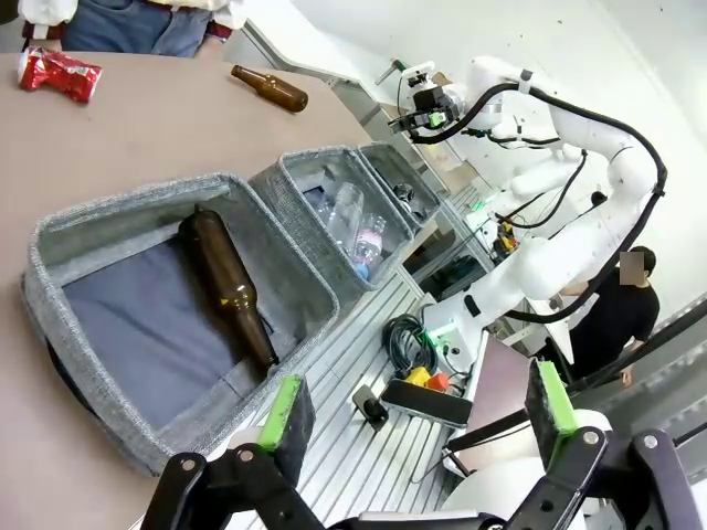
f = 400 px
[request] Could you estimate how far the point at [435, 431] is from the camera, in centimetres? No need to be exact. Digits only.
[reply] 85
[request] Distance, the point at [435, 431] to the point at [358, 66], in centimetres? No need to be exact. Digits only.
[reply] 185
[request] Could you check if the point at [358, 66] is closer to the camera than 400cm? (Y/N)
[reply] Y
